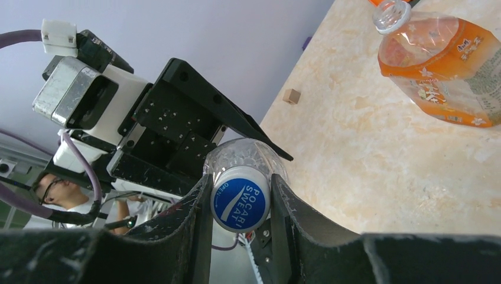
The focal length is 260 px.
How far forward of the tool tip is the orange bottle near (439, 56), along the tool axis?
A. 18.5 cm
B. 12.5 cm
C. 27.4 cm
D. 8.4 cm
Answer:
B
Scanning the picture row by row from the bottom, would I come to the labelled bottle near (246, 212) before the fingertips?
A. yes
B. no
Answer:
A
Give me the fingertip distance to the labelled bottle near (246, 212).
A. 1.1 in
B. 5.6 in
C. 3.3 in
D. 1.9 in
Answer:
A
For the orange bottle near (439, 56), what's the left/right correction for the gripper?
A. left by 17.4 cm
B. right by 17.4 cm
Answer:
B
